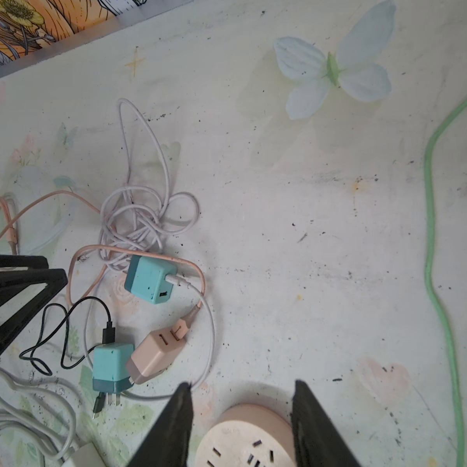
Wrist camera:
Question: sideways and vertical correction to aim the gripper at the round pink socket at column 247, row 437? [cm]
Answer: 0.7 cm right; 14.1 cm down

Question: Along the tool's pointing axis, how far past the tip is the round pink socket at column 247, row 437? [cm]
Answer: 6.6 cm

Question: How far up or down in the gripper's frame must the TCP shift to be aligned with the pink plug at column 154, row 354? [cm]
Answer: 10.6 cm down

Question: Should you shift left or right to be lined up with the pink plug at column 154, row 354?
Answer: left

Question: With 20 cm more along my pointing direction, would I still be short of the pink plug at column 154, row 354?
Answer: no

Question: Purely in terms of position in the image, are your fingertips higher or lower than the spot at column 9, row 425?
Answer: higher

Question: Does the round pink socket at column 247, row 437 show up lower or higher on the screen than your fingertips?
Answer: lower

